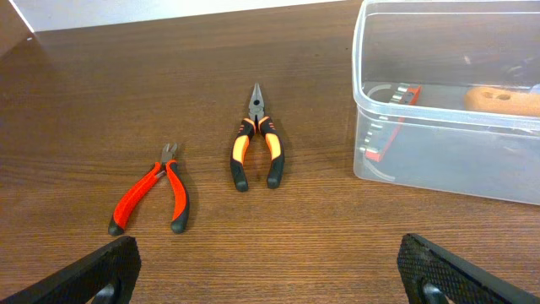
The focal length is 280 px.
**Question:** Estimate the sideways and vertical offset of the container at (x=437, y=47) from the gripper's line of sight. Answer in cm.
**Answer:** 18.9 cm right and 4.4 cm up

**Question:** How far do the arm's fingertips sit from the wooden handle at (x=486, y=100)? Answer in cm.
**Answer:** 32.3 cm

**Question:** How far should the end effector advance along its axis to be level with the orange-and-black-handled pliers at (x=167, y=165)? Answer in cm.
**Answer:** 17.4 cm

